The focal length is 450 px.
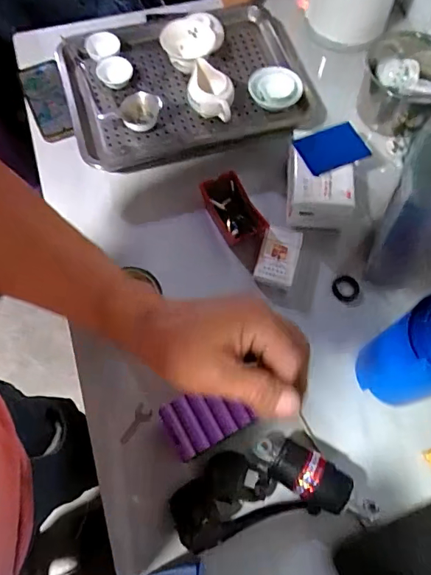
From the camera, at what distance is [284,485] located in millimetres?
534

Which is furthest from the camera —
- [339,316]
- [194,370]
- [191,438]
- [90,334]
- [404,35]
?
[404,35]

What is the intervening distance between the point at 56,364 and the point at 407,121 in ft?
3.65

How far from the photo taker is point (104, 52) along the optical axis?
30.53 inches

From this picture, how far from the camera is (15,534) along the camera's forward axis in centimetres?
36.4

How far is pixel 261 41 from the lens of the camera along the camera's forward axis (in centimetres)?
79.8

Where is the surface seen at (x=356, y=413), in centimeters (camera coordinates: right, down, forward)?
(19.0, 17.0, 59.8)

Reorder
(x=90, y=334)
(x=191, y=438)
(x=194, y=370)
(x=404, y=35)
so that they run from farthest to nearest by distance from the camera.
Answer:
(x=404, y=35) → (x=90, y=334) → (x=191, y=438) → (x=194, y=370)

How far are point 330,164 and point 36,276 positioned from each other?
474 mm

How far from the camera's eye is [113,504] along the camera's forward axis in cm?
54.2

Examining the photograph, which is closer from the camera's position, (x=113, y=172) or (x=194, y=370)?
(x=194, y=370)

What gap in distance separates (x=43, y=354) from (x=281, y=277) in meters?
0.95

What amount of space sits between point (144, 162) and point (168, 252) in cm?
14.9

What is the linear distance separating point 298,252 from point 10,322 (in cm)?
107.1

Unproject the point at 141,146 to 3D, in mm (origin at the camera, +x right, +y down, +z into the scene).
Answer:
(-120, -227, 721)

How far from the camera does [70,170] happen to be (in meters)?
0.75

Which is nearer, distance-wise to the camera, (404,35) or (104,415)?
(104,415)

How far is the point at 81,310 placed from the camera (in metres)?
0.34

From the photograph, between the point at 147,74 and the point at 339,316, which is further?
the point at 147,74

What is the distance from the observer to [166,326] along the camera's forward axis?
313mm

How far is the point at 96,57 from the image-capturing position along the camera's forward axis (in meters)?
0.74

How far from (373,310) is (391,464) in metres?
0.20

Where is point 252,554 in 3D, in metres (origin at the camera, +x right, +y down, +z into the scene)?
(0.043, 0.314, 0.521)
